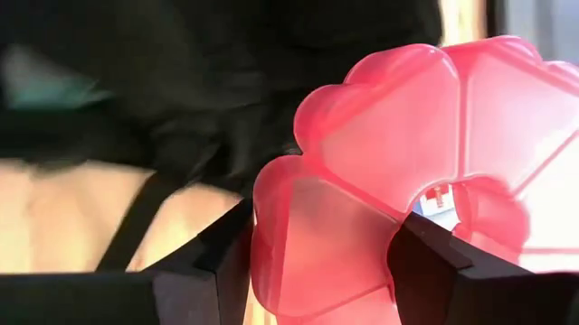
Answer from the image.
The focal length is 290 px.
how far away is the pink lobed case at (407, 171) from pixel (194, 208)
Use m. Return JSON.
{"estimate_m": 0.271}
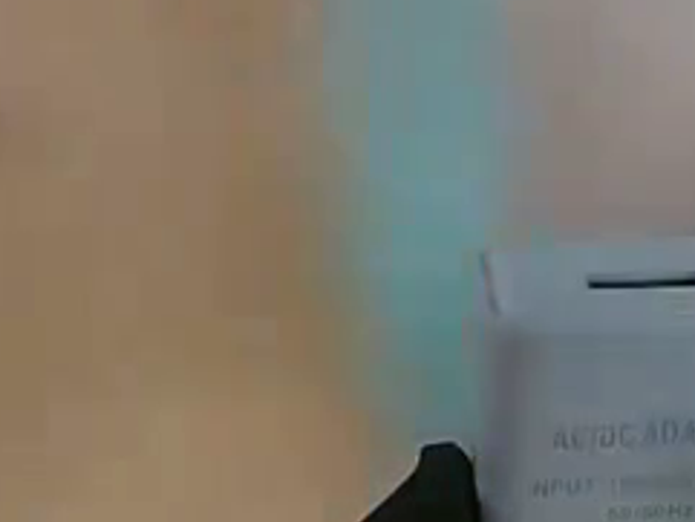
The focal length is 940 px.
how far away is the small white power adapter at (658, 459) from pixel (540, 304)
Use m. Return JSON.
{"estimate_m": 0.018}
